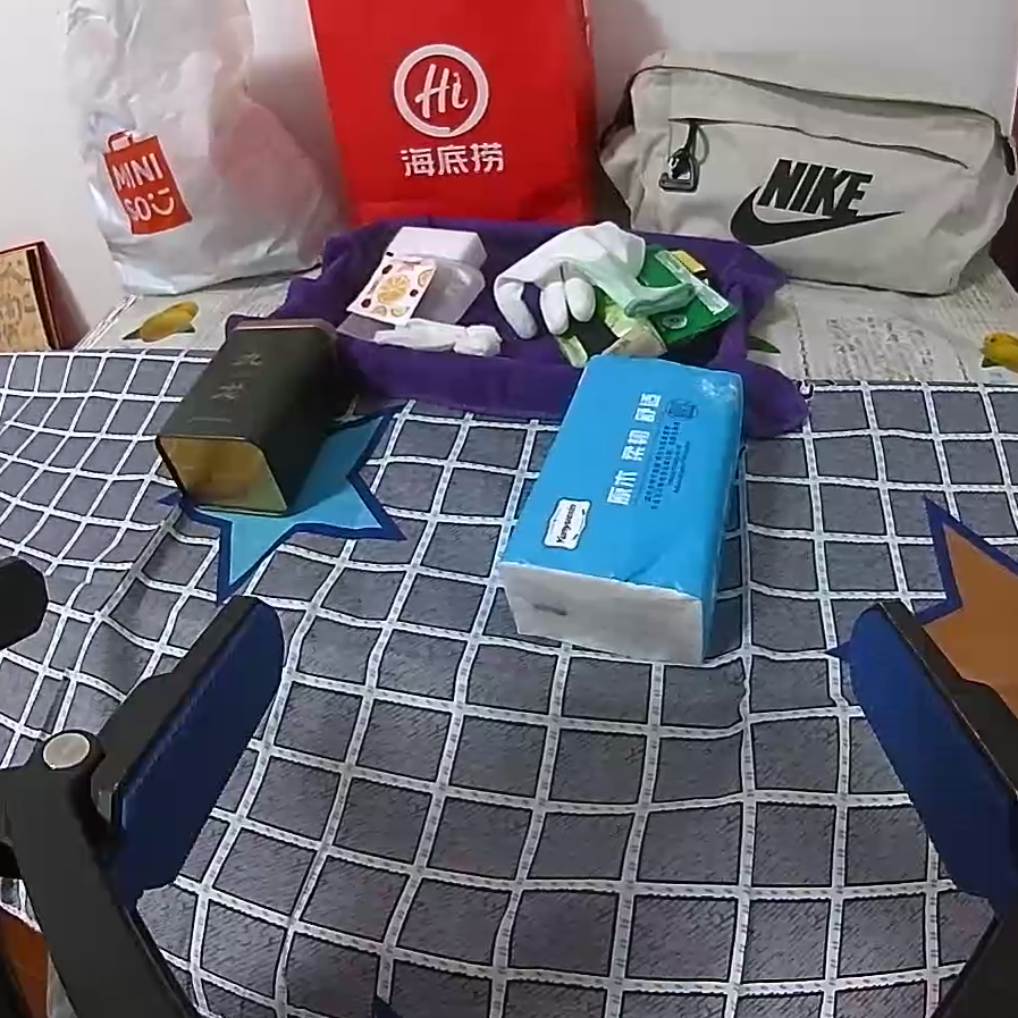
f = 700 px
Of the blue tissue pack at (612, 548) and the white glove at (574, 261), the shallower in depth is the blue tissue pack.
The blue tissue pack at (612, 548) is approximately 3.5 inches in width.
